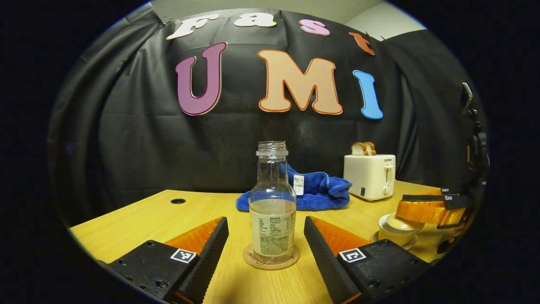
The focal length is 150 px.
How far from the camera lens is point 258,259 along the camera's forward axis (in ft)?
0.544

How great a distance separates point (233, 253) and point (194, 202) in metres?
0.295

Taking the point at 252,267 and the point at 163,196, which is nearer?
the point at 252,267

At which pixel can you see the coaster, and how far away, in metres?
(271, 263), 0.157 metres

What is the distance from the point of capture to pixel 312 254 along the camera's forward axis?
175mm

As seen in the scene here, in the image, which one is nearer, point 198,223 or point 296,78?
point 198,223

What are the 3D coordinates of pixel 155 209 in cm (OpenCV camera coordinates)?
(-34.4, 19.6, 32.3)

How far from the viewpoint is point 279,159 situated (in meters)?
0.169

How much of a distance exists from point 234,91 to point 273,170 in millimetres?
455

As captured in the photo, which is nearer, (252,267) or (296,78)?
(252,267)

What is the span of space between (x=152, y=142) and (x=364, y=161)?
0.805m

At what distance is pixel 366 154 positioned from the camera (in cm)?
43.8

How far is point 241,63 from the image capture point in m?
0.494

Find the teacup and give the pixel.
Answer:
[398, 236]

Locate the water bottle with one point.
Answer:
[272, 207]

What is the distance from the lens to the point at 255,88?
50.6 cm

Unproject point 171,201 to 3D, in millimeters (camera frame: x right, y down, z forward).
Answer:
(-338, 191, 411)

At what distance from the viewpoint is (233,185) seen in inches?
21.33

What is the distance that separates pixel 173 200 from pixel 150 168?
222mm

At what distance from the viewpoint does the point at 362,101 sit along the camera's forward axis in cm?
56.2
